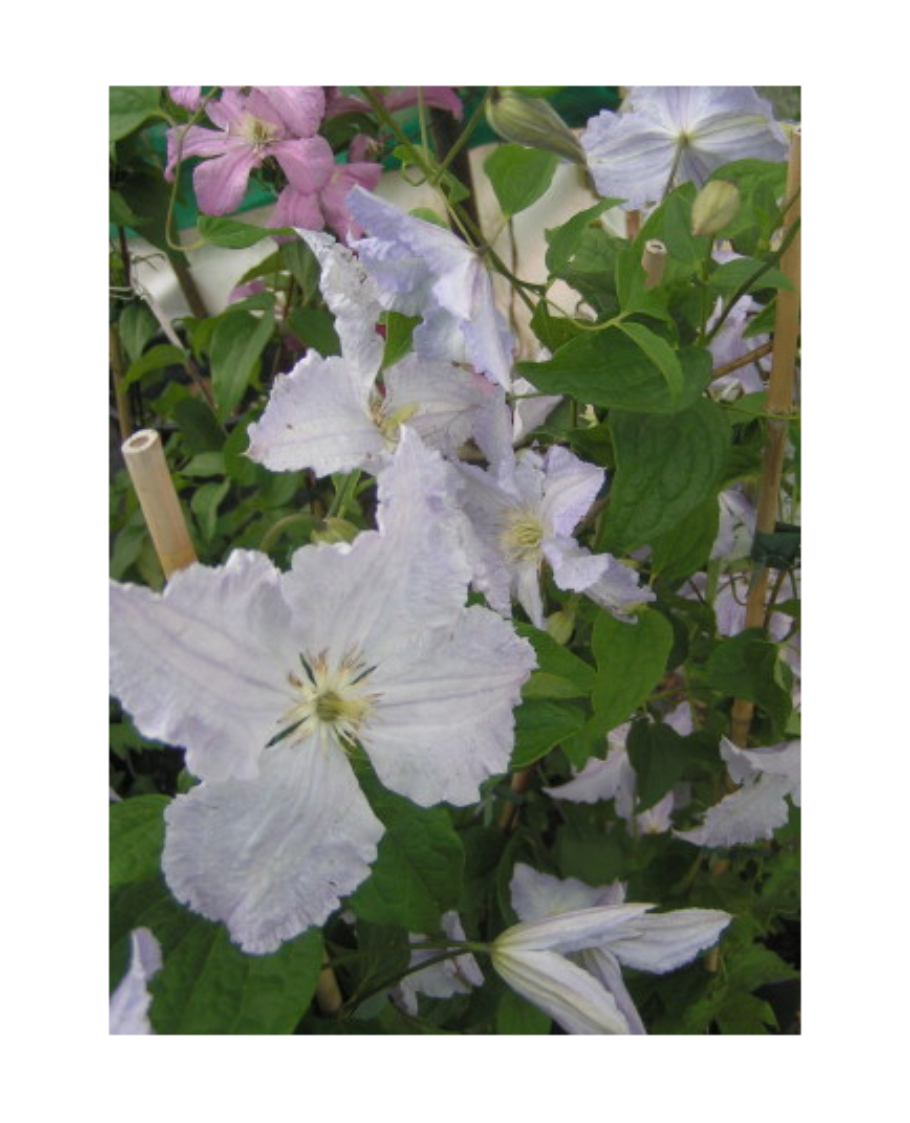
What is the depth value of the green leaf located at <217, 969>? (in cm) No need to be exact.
~54 centimetres
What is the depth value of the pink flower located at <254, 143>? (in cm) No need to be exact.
~77 centimetres
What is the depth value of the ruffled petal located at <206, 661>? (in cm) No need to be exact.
~50 centimetres
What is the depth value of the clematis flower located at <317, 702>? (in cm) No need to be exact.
~54 centimetres
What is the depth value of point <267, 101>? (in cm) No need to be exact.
~75 centimetres
